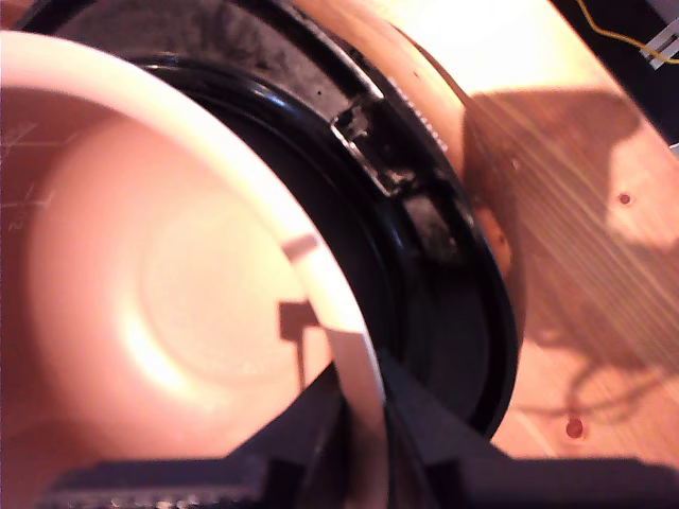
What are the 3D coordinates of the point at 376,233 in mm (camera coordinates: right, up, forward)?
(11, 6, 155)

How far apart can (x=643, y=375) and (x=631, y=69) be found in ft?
2.286

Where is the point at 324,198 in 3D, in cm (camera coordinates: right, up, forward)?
(-0.6, 1.8, 15.6)

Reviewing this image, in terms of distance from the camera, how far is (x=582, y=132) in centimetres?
28.2

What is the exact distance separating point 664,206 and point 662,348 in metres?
0.094

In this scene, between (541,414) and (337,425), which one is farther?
(541,414)

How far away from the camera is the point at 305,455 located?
0.262ft

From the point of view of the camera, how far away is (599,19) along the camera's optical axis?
31.42 inches

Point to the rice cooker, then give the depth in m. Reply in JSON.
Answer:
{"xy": [467, 276], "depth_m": 0.152}

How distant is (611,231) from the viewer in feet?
0.967

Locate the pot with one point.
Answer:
(160, 287)

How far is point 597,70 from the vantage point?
0.271 m

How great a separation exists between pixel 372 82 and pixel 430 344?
8.7cm

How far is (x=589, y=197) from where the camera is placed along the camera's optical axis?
292 millimetres

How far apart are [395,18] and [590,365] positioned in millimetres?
257

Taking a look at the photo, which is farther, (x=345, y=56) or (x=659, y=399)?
(x=659, y=399)

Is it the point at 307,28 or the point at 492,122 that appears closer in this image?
the point at 307,28

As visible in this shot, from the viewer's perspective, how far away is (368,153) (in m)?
0.146

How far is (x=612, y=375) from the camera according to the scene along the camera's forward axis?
1.059 feet
